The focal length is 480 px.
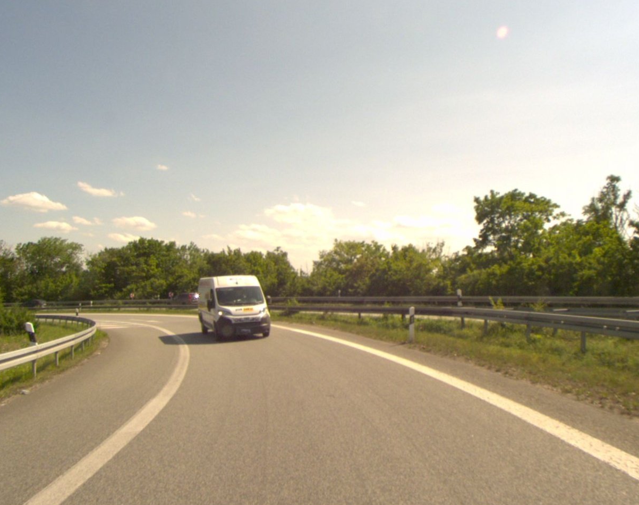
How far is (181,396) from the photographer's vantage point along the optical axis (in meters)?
8.65

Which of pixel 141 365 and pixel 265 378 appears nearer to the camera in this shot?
pixel 265 378

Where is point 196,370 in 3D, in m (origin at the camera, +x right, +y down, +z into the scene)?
(-2.94, 2.88, 11.61)

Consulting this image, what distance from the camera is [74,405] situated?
332 inches

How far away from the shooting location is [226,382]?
32.1ft

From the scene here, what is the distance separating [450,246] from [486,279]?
13392mm

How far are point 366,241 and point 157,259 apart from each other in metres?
37.2

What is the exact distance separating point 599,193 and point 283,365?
26209mm

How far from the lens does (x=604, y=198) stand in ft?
96.6

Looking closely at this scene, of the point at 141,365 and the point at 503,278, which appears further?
the point at 503,278

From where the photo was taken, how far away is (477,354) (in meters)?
10.8

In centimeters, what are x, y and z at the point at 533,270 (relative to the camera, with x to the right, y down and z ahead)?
(1264, 112, 2795)

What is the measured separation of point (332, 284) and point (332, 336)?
97.6 ft

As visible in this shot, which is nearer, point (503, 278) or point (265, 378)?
point (265, 378)

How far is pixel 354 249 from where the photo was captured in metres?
54.4

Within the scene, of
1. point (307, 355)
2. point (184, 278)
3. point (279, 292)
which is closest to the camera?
point (307, 355)

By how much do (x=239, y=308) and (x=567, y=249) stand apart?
880 inches

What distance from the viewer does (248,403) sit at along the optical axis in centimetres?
764

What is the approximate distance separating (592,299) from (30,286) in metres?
81.1

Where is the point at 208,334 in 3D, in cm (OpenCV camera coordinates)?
(-496, 373, 2178)

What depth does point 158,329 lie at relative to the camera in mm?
27669

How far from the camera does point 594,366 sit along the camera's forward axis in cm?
849

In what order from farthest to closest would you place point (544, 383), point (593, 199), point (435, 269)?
point (435, 269)
point (593, 199)
point (544, 383)
